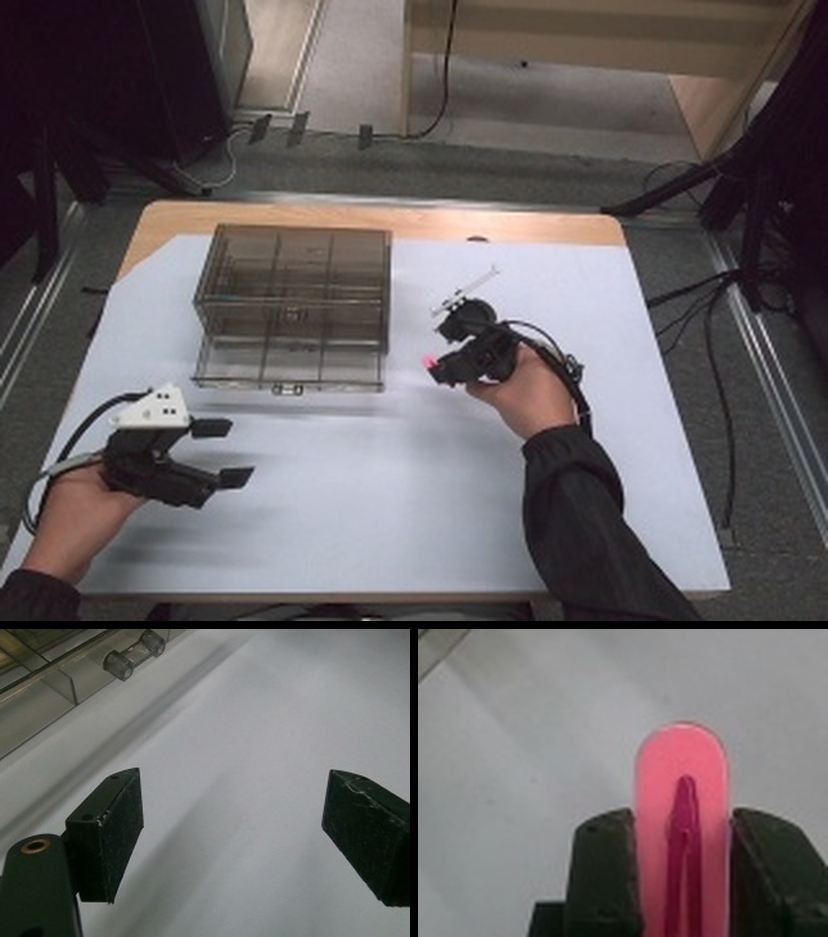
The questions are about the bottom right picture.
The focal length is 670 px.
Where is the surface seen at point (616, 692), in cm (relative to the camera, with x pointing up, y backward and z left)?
(2.2, -16.4, 0.1)

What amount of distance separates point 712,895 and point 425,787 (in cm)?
9.8

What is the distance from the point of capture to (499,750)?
6.47 inches

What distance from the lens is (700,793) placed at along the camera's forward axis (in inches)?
3.47

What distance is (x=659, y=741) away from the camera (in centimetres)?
8.8

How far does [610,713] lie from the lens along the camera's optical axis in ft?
0.53

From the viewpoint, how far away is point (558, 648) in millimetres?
168

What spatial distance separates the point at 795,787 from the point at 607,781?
4.3 centimetres

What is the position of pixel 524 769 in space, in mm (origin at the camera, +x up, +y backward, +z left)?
(3, -162, 24)

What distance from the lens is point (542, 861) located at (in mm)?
157

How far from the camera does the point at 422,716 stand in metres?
0.17

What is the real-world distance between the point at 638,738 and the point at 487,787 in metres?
0.04

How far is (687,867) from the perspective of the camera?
0.286 ft

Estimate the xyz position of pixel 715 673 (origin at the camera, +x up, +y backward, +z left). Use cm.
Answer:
(2.6, -16.2, -2.2)

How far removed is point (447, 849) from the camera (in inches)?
6.31

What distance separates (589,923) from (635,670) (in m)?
0.10
